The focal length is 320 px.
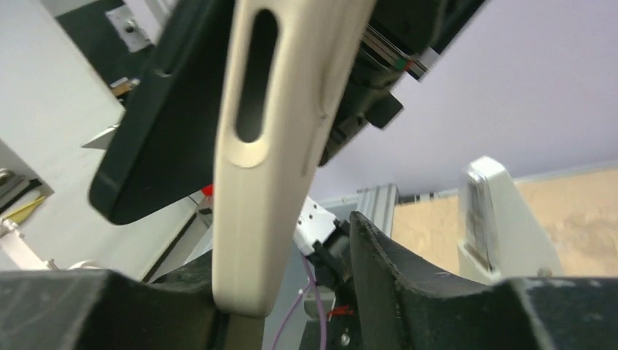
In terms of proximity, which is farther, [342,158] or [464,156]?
[342,158]

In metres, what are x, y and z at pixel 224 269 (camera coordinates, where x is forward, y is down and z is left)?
(0.063, 0.018, 0.018)

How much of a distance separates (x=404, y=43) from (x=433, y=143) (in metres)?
0.595

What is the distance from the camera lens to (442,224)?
588 mm

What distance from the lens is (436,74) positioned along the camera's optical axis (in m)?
0.580

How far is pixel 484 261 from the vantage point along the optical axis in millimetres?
413

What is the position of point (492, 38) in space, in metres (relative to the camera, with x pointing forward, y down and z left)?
(0.520, -0.234, -0.295)

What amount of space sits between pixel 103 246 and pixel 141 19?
2042 millimetres

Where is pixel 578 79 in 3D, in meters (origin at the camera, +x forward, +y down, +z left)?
(0.517, -0.166, -0.435)

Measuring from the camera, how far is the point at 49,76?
2206 mm

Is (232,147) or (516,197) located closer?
(232,147)

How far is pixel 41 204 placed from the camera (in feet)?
6.656

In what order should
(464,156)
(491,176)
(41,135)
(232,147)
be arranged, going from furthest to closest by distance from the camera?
(41,135) > (464,156) > (491,176) > (232,147)

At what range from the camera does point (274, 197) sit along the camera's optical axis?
5.9cm

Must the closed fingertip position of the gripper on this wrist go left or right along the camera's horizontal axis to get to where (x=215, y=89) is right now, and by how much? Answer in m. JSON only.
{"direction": "left", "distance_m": 0.019}

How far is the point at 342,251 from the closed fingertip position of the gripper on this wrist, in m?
0.319

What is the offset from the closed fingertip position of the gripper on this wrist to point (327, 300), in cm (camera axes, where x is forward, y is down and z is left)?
(36.7, 17.0, -2.3)

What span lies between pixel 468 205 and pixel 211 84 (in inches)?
15.73

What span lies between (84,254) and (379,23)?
272.3 cm

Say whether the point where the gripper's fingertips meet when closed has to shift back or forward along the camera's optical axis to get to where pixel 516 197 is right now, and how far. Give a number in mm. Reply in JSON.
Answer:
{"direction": "forward", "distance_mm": 209}

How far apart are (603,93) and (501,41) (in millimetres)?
189

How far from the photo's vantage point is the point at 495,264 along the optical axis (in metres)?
0.395

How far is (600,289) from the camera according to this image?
1.30 inches

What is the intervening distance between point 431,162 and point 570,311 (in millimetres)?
697

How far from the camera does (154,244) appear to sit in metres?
2.685

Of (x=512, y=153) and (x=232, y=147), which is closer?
(x=232, y=147)

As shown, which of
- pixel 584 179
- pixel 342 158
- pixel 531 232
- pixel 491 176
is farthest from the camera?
pixel 342 158
